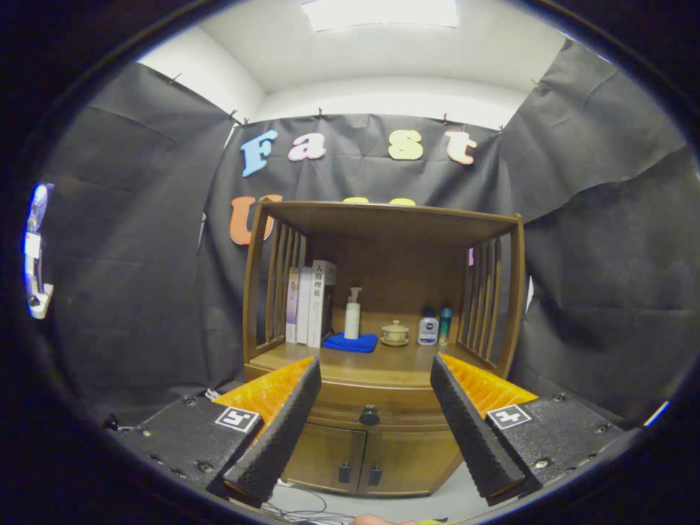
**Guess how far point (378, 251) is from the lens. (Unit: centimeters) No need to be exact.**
Looks like 78 cm.

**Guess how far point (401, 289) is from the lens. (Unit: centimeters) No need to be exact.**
Looks like 75 cm.

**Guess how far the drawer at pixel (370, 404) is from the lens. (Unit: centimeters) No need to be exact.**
Looks like 38 cm.

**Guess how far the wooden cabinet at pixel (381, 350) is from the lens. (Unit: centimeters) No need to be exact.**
Looks like 61 cm.

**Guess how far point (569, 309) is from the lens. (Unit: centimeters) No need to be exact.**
Looks like 56 cm.

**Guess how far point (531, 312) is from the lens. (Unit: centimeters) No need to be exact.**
Looks like 83 cm.

